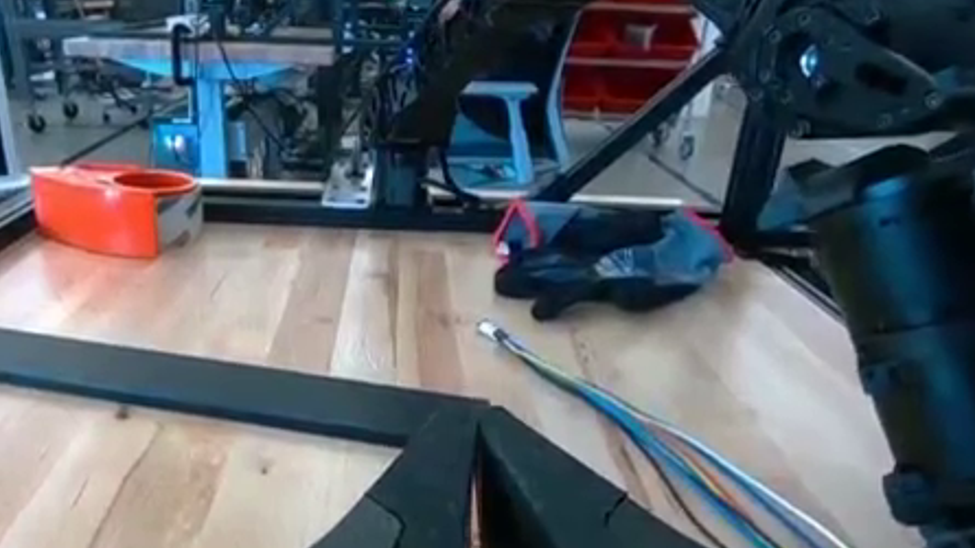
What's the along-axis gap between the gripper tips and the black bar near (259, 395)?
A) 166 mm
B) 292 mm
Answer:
B
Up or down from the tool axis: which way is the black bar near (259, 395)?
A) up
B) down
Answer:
B
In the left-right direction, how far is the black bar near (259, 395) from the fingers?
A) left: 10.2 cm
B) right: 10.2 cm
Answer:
A
